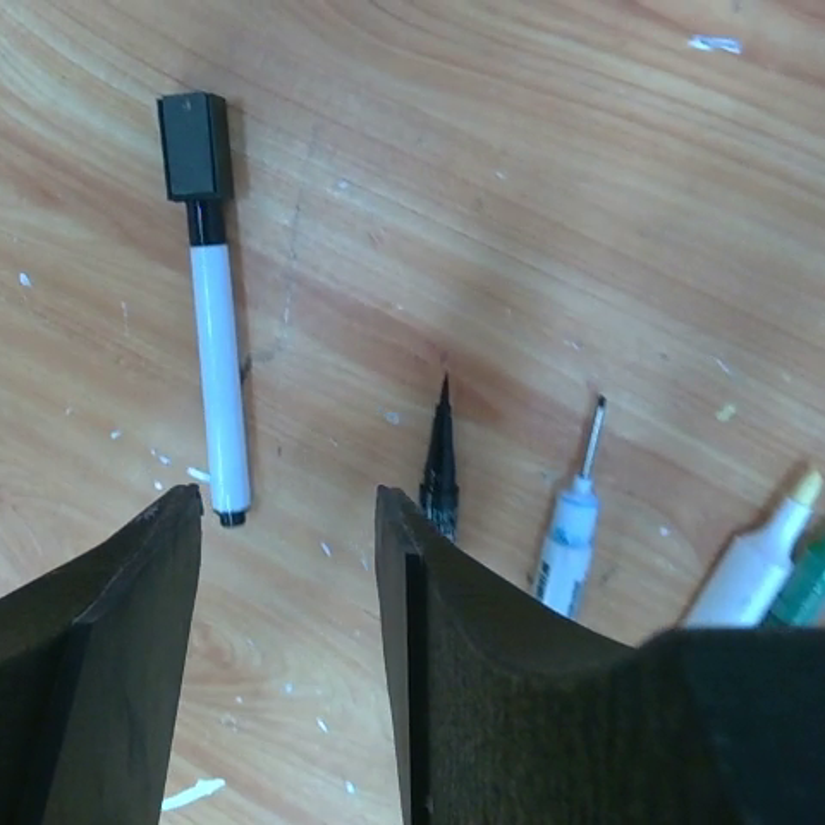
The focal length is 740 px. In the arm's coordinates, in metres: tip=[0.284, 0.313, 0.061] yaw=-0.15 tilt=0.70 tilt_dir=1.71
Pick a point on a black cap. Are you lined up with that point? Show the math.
Black cap: pixel (188, 112)
Spot straight below the gripper: (330, 454)
Error right in the image ≈ -0.028 m
Error up in the image ≈ 0.080 m
Image right, in the arm's axes = (cos(yaw), sin(yaw)) = (cos(-0.15), sin(-0.15)) = (0.989, -0.149)
Image up, in the arm's axes = (-sin(yaw), cos(yaw)) = (0.149, 0.989)
Move = error right × image right + error up × image up = -0.028 × (0.989, -0.149) + 0.080 × (0.149, 0.989) = (-0.016, 0.083) m
New position = tip + move = (0.284, 0.313) + (-0.016, 0.083) = (0.268, 0.396) m
Distance to move = √((-0.016)² + 0.083²) = 0.085 m
Lined up (within 0.02 m)? 0.085 ≥ 0.02, so no
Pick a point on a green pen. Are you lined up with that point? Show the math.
Green pen: pixel (822, 568)
Spot straight below the gripper: (330, 454)
Error right in the image ≈ 0.111 m
Error up in the image ≈ -0.018 m
Image right, in the arm's axes = (cos(yaw), sin(yaw)) = (cos(-0.15), sin(-0.15)) = (0.989, -0.149)
Image up, in the arm's axes = (-sin(yaw), cos(yaw)) = (0.149, 0.989)
Move = error right × image right + error up × image up = 0.111 × (0.989, -0.149) + (-0.018) × (0.149, 0.989) = (0.107, -0.034) m
New position = tip + move = (0.284, 0.313) + (0.107, -0.034) = (0.391, 0.279) m
Distance to move = √(0.107² + (-0.034)²) = 0.112 m
Lined up (within 0.02 m)? 0.112 ≥ 0.02, so no
